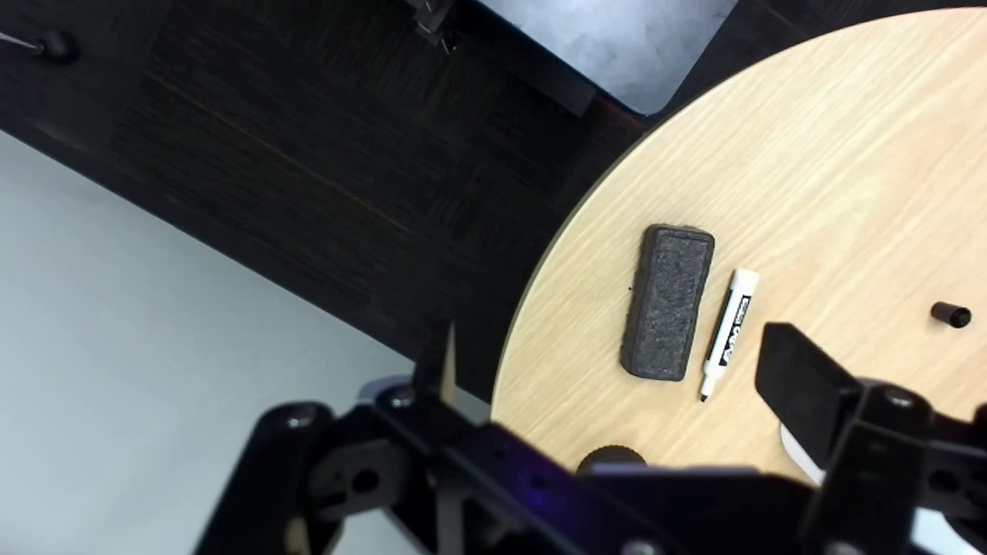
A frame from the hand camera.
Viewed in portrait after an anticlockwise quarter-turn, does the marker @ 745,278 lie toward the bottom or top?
top
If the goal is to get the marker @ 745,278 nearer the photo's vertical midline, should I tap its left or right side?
right
